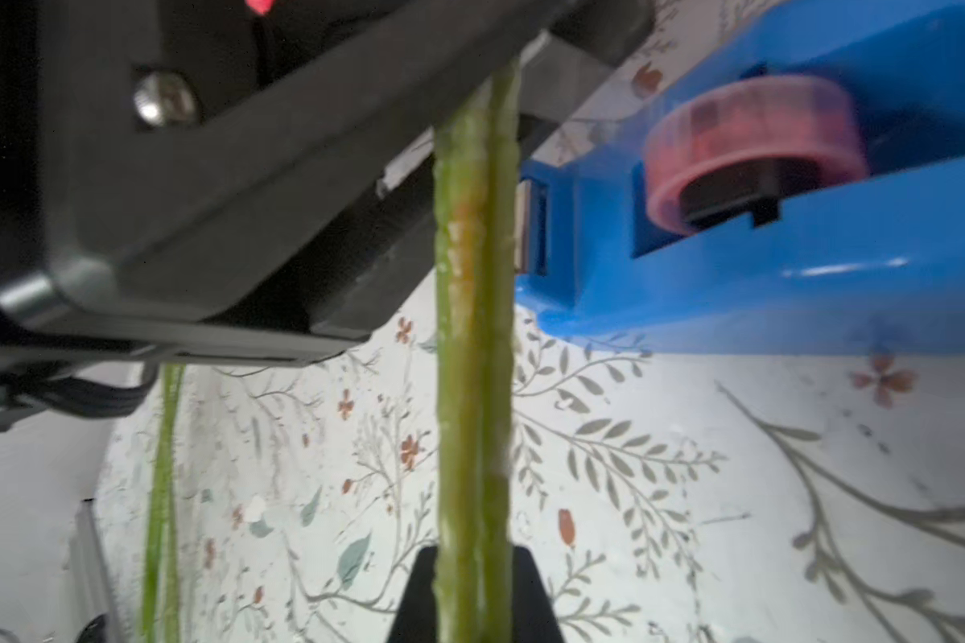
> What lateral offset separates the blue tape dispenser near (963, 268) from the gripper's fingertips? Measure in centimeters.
6.8 cm to the right
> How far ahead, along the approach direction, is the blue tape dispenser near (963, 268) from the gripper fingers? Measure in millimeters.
6 mm
